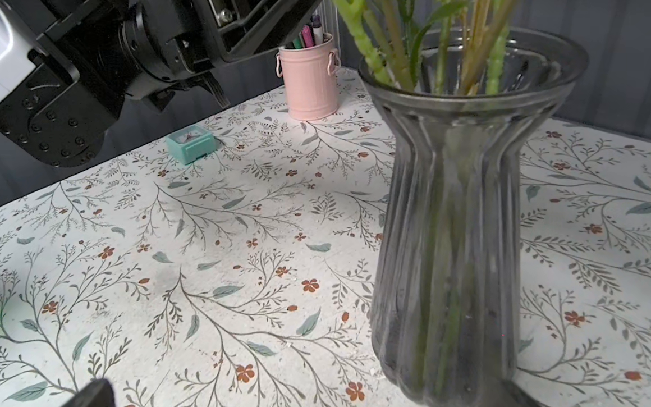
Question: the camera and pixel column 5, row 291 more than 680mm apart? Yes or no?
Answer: no

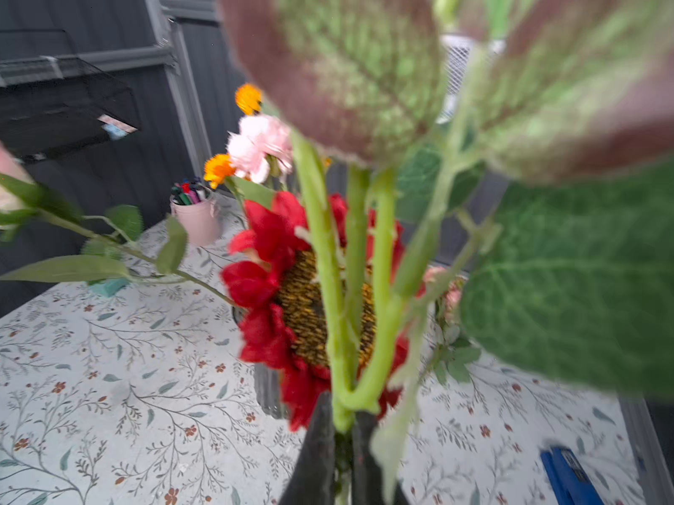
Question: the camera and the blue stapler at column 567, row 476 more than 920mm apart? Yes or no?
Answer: no

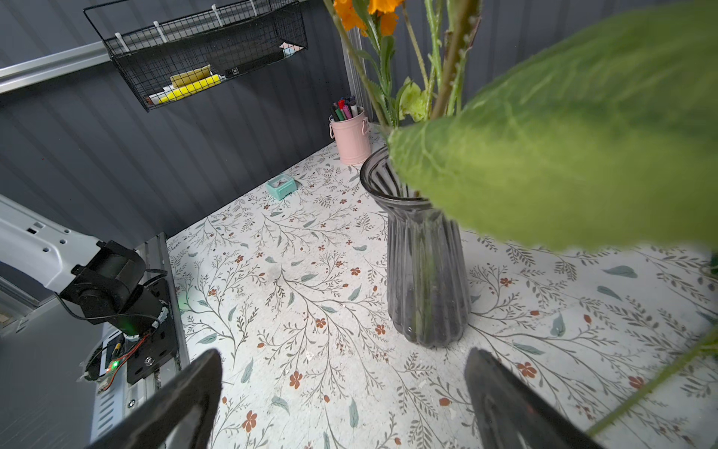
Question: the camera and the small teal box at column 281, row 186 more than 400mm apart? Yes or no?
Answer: yes

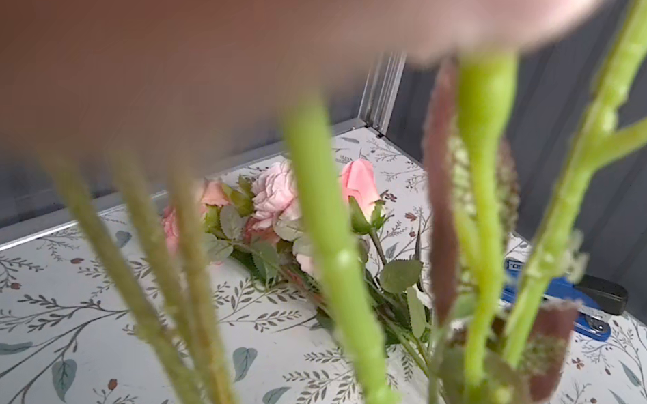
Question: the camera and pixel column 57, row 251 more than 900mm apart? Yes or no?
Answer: no

